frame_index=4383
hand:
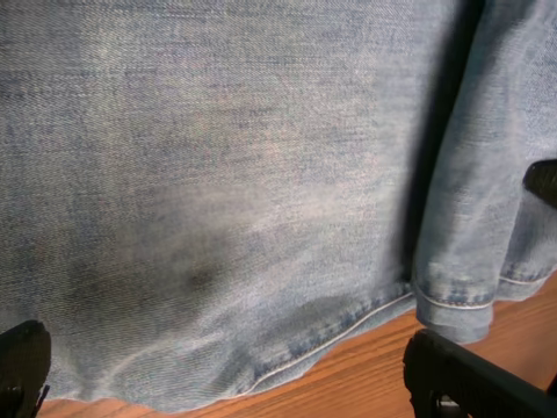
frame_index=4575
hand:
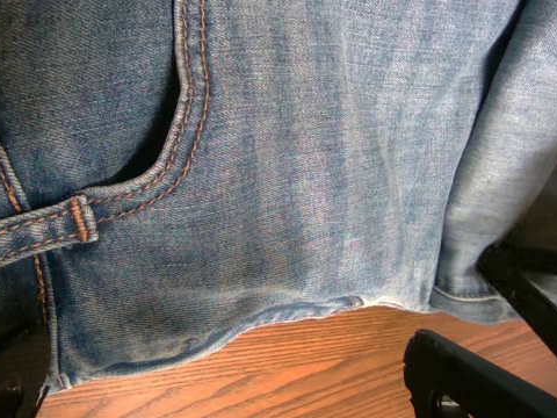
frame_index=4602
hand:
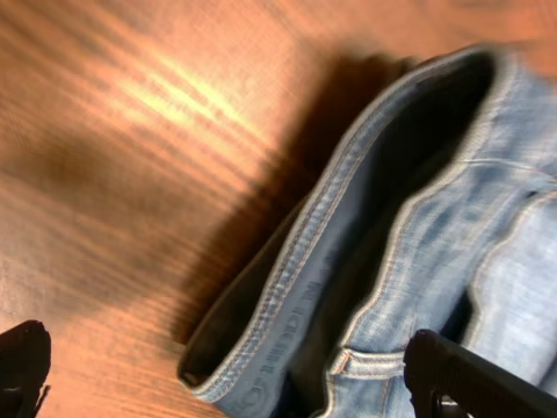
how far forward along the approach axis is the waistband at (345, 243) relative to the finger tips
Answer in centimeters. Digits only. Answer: 5.8
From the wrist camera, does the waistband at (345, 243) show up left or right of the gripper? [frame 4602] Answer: right
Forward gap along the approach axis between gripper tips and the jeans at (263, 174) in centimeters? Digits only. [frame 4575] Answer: 5.3
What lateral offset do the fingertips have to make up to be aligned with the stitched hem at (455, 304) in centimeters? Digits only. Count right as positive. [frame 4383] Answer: 13.2
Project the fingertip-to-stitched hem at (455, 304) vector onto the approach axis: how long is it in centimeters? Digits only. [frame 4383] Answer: 10.1
